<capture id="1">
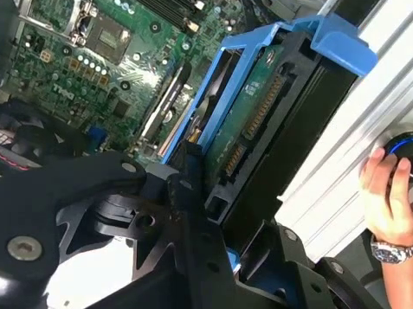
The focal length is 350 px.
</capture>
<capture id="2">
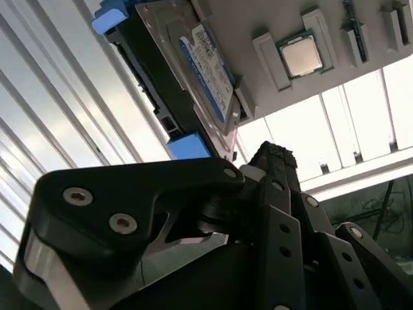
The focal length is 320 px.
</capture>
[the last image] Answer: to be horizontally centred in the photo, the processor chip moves left.
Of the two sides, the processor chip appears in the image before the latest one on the left.
